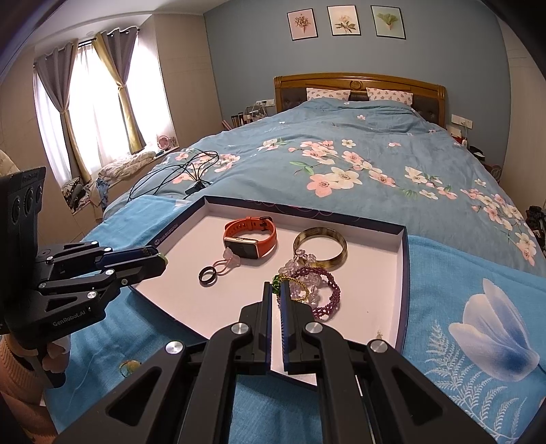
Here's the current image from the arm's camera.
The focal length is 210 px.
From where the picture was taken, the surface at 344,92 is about 1.55m away.
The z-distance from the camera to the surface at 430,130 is 1.05m.
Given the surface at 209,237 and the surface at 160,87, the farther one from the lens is the surface at 160,87.
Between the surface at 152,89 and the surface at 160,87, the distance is 0.18m.
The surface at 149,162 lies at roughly 1.89m from the camera.
